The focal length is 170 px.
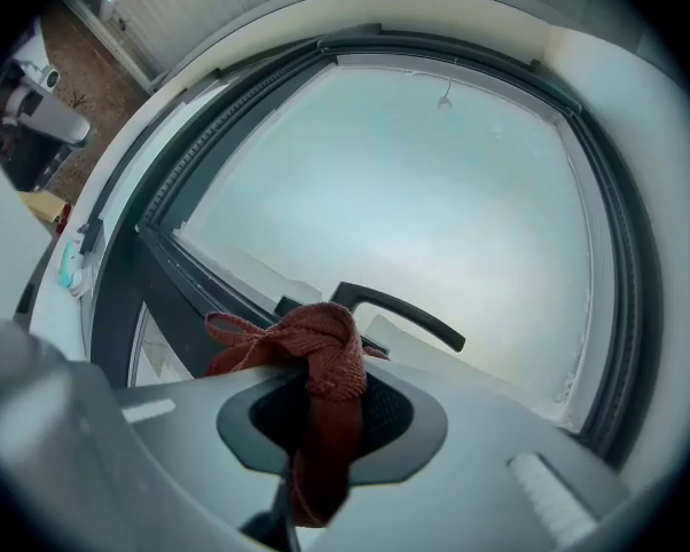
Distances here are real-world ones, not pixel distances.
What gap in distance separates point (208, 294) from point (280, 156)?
0.281 m

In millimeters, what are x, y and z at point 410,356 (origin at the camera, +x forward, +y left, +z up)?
(171, -71, -87)

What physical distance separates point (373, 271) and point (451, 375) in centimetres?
14.6

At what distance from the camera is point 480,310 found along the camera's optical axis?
0.560 feet

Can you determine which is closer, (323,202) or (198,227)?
(323,202)

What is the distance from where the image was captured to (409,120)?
25.4 cm

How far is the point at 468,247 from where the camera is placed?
0.188 meters

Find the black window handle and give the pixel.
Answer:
(401, 310)

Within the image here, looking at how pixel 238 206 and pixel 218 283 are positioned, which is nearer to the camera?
pixel 218 283

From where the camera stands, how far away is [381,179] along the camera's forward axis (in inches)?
8.98

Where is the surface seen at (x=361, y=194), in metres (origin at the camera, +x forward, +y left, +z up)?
(0.226, -0.024, 0.114)

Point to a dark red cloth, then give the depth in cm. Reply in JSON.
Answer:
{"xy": [313, 362], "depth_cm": 7.4}

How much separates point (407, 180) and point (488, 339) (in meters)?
0.230

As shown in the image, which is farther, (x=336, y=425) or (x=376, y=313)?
(x=376, y=313)

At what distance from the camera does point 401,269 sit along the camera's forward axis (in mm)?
195

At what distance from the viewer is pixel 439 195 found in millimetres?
209

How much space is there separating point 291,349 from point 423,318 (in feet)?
0.361

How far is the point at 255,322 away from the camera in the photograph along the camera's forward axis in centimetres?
14.0

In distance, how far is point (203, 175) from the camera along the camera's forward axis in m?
0.270
